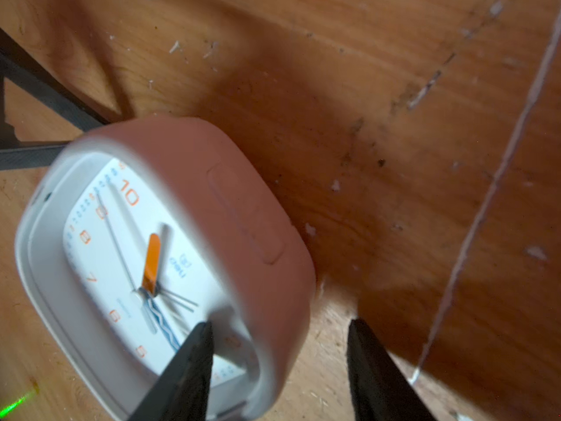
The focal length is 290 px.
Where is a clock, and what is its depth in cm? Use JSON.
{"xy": [158, 243], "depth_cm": 10.7}
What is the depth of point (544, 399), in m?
0.079
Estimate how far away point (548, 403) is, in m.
0.079
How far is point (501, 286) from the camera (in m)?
0.081
